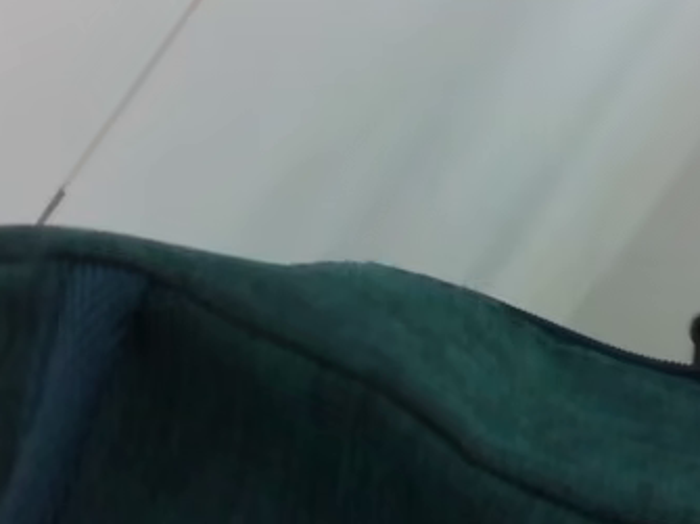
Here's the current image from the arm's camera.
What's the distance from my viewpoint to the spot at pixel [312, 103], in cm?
Roughly 76.9 centimeters.
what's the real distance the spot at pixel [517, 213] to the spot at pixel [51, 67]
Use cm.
Roughly 66.7 centimeters.
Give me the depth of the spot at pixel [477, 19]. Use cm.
Roughly 88.2 centimeters.
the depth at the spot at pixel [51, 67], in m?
Roughly 0.582 meters.
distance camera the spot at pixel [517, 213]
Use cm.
Roughly 118.4 centimeters.
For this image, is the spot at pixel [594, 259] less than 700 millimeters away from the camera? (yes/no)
No.
